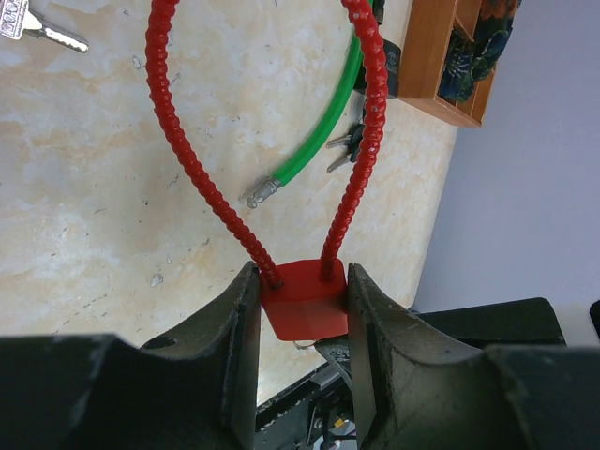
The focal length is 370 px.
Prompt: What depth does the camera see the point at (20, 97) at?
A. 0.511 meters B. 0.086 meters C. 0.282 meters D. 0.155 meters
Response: D. 0.155 meters

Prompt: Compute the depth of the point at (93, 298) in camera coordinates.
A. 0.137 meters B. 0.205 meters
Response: B. 0.205 meters

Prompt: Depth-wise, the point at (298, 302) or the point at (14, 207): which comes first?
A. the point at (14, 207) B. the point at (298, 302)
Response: B. the point at (298, 302)

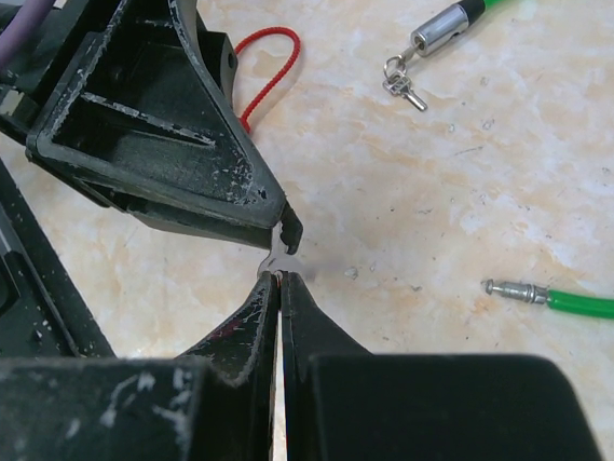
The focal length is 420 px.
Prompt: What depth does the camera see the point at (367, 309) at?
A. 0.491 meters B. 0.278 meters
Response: B. 0.278 meters

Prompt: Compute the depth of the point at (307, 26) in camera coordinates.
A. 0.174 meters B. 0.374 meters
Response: B. 0.374 meters

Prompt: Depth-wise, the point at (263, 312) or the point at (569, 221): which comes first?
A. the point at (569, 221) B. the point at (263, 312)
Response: B. the point at (263, 312)

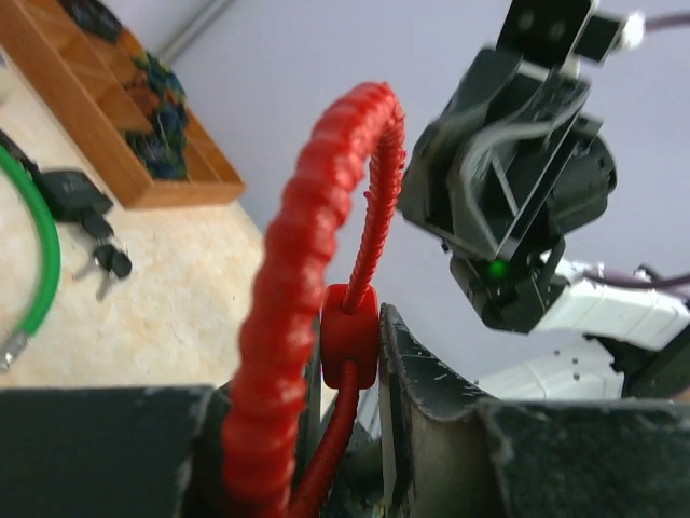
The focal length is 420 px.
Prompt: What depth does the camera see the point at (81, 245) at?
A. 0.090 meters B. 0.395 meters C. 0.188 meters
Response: B. 0.395 meters

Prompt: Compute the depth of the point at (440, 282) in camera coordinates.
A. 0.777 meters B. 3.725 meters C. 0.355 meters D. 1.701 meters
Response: A. 0.777 meters

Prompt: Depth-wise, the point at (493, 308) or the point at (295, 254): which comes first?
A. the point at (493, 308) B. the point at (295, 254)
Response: B. the point at (295, 254)

